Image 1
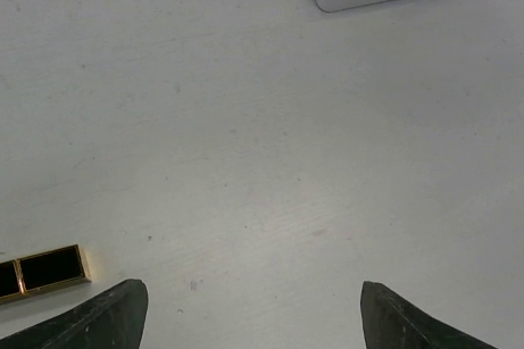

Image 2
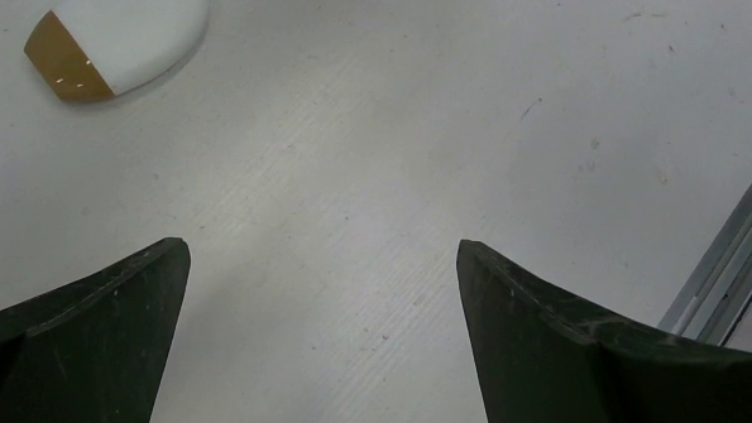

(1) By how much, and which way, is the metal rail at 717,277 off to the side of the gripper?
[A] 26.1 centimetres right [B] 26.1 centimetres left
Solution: [A] 26.1 centimetres right
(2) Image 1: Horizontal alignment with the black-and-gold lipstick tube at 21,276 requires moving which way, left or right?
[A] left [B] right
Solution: [A] left
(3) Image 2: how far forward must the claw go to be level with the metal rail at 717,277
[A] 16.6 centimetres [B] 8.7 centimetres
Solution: [B] 8.7 centimetres
